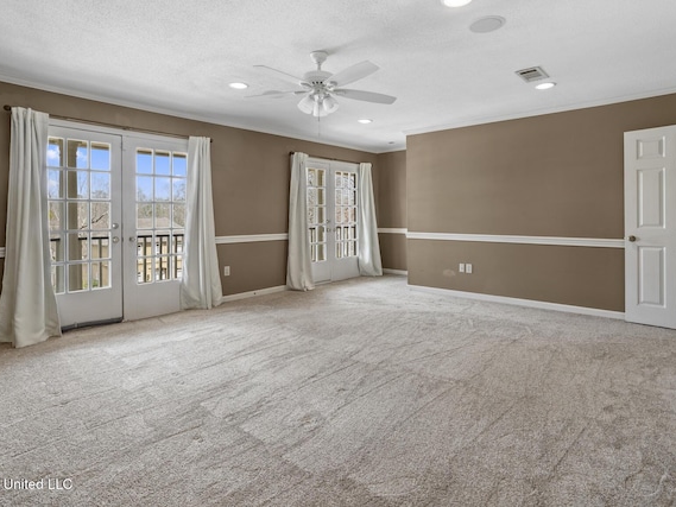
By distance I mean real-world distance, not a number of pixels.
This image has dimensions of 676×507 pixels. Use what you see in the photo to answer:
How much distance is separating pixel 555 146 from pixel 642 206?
120 centimetres

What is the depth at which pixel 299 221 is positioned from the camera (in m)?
6.44

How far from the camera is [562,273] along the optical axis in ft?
16.1

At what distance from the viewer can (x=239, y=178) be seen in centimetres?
576

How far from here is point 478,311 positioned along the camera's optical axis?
4930mm

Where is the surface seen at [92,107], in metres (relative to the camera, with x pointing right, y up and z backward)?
(-2.60, 1.55, -4.38)

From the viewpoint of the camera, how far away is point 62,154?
419 centimetres

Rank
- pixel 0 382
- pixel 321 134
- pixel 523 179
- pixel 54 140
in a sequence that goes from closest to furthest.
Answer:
pixel 0 382 → pixel 54 140 → pixel 523 179 → pixel 321 134

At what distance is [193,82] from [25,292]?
2.51m

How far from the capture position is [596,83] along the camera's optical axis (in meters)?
3.99

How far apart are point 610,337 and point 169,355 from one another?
4018mm

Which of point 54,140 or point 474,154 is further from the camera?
point 474,154

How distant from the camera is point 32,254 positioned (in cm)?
387

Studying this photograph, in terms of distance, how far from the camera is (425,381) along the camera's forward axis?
2844mm

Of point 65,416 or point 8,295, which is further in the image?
point 8,295

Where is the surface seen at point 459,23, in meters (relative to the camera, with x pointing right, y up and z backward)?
(0.83, 1.58, -2.76)

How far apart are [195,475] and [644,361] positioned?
3.36m

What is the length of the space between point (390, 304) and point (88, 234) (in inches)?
141

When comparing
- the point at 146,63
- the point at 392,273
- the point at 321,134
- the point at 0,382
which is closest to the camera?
the point at 0,382

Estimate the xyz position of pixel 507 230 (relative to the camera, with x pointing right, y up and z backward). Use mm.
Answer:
(2264, 299, -5358)

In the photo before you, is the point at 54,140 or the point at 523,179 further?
the point at 523,179

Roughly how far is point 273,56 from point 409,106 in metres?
2.09

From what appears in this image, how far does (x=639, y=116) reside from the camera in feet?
14.0
